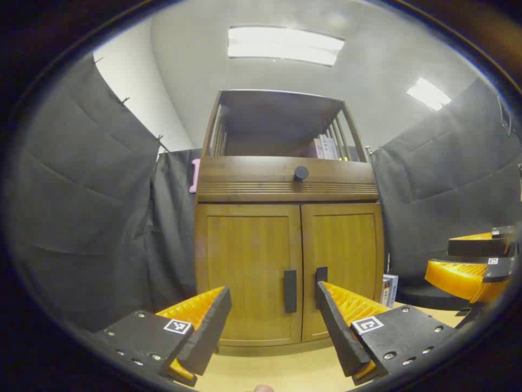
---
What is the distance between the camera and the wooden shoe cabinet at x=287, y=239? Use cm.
38.9
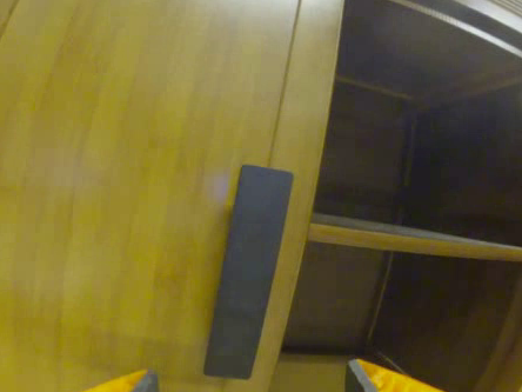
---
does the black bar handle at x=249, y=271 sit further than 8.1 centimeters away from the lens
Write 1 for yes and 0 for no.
1
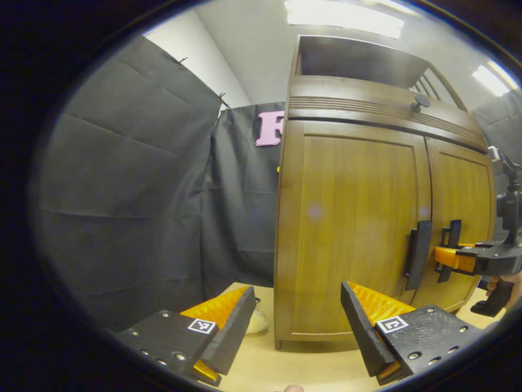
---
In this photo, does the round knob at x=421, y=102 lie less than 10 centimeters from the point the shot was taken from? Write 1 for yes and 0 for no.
0
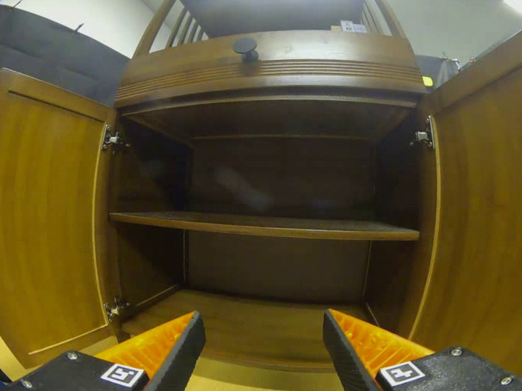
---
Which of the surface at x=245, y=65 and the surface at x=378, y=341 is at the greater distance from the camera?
surface at x=245, y=65
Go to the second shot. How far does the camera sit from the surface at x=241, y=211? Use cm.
15.5
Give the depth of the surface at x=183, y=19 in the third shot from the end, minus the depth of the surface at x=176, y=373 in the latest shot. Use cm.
7.5
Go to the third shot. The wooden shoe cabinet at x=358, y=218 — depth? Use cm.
20.5
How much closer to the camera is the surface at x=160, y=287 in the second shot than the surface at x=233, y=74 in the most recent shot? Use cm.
7.3
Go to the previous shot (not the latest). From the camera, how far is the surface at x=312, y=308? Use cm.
20.4
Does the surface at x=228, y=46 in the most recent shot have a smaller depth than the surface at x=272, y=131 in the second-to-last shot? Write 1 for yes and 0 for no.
1
